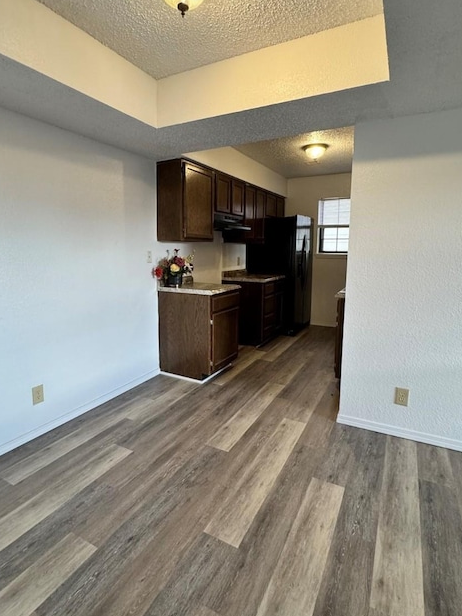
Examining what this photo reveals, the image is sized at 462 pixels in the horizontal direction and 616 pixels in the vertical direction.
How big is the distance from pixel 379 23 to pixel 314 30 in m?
0.32

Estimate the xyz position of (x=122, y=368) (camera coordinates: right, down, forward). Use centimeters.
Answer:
(-104, 56, 306)

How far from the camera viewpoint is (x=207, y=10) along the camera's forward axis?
5.04 ft

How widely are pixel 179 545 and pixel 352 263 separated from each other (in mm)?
2027

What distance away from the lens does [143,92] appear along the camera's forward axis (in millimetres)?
2103

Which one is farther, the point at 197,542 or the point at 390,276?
the point at 390,276

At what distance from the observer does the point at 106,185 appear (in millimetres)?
2652

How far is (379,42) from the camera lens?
1605mm

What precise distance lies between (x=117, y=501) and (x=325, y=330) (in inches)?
168

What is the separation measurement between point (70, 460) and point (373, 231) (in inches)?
101

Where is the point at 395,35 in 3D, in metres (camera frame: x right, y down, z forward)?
(0.68, -1.14, 1.32)

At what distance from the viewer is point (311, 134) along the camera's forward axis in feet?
11.3

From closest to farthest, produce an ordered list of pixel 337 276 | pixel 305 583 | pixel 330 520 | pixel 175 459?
pixel 305 583 < pixel 330 520 < pixel 175 459 < pixel 337 276

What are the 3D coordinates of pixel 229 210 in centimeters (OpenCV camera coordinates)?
(-3, -120, 388)

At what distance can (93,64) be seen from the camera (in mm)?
1743

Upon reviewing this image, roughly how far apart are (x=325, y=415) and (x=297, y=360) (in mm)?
1269

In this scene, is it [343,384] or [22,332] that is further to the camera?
[343,384]

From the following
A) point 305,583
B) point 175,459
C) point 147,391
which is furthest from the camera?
point 147,391

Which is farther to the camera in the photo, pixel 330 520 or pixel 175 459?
pixel 175 459

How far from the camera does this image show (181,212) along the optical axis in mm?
3101

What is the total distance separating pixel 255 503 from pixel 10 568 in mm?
1141

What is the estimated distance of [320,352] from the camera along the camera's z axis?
429 cm

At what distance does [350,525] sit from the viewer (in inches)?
66.3
